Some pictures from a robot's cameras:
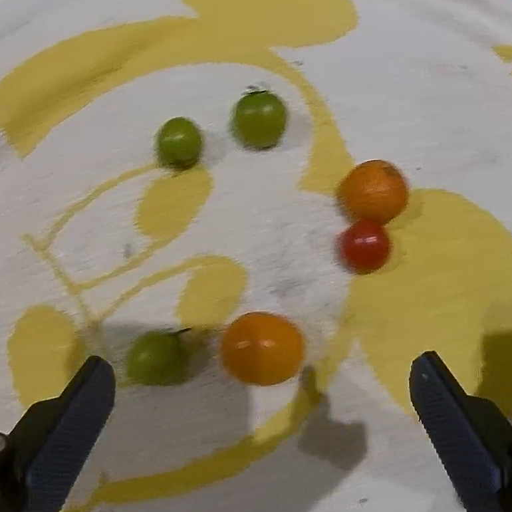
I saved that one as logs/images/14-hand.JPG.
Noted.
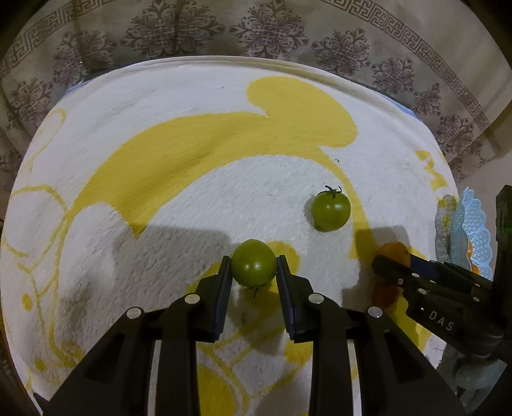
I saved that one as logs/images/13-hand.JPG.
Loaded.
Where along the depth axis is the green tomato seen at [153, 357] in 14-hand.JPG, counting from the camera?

about 18.9 cm

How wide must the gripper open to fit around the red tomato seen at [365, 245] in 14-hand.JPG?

about 3.0 cm

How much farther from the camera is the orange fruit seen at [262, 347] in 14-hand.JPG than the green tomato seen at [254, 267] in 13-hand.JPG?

8.0 cm

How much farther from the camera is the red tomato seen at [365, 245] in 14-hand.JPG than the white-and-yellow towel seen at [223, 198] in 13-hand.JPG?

5.6 cm

